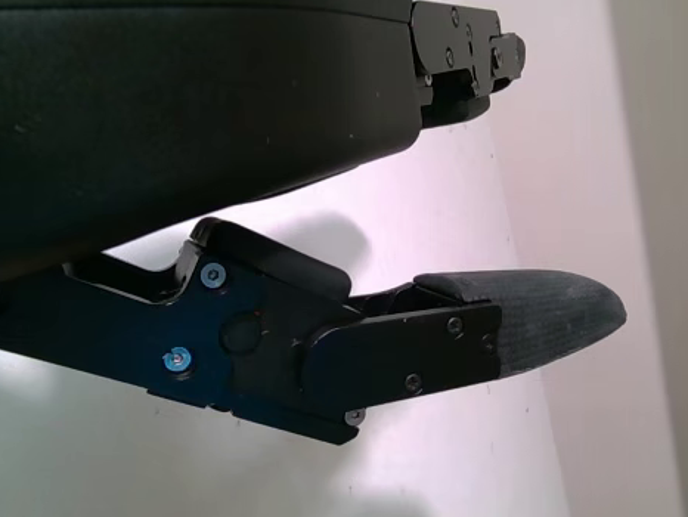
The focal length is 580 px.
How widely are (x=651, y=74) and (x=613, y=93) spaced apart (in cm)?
2.9

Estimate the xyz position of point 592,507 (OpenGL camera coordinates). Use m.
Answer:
(0.247, -0.247, -0.556)

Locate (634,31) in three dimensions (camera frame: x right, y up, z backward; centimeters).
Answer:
(21.1, 16.5, -41.1)

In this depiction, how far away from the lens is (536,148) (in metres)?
0.475

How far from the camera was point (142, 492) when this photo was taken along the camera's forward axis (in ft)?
0.635

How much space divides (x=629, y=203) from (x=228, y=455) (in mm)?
373

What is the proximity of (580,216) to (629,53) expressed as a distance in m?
0.129

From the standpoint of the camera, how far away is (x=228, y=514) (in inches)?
8.69

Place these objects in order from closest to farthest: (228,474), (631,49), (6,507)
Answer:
(6,507), (228,474), (631,49)

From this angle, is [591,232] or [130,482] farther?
[591,232]

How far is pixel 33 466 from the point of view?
0.548ft

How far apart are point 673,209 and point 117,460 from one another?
1.385 ft

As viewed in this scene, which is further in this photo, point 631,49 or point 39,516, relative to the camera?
point 631,49

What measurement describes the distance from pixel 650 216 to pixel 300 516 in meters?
0.355

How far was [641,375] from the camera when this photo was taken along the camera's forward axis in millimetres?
490

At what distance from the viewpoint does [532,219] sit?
49.5 centimetres

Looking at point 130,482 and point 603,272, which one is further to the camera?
point 603,272

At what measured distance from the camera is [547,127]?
1.524ft

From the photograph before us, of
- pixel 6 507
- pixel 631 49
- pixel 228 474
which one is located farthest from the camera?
pixel 631 49

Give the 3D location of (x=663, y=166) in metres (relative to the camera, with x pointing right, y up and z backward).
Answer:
(0.243, 0.070, -0.428)

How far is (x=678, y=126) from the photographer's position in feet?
1.361

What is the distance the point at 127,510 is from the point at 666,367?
1.472 ft

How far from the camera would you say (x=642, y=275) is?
0.462 m
